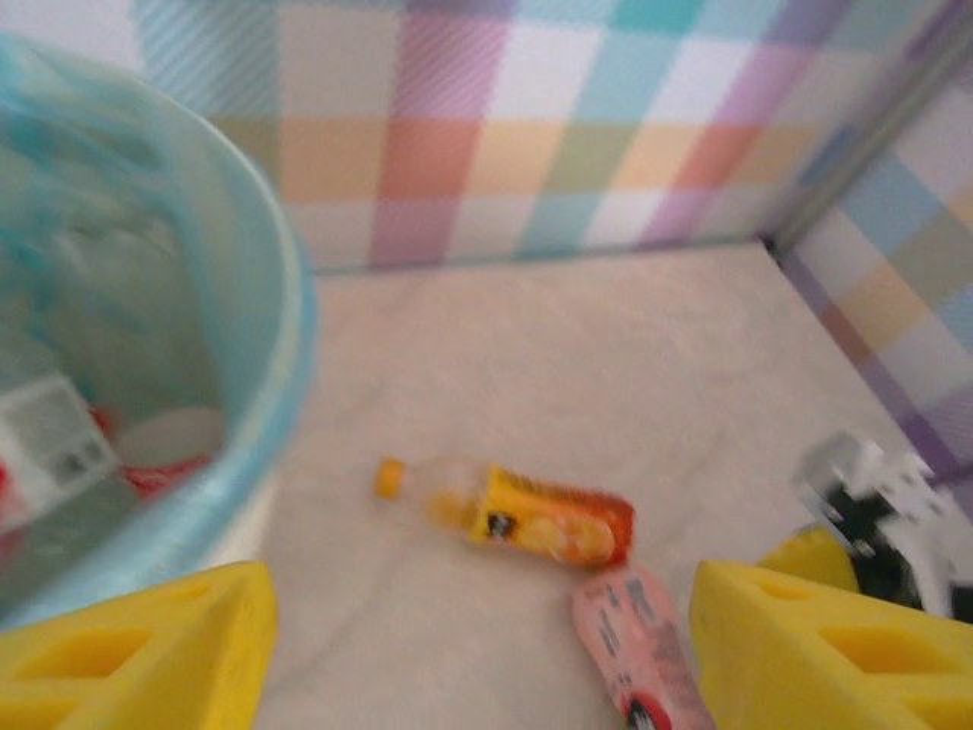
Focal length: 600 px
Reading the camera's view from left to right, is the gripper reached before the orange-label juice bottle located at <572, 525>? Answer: yes
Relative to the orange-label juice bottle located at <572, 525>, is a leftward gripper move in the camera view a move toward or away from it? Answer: away from
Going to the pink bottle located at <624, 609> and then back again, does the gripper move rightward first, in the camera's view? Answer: yes
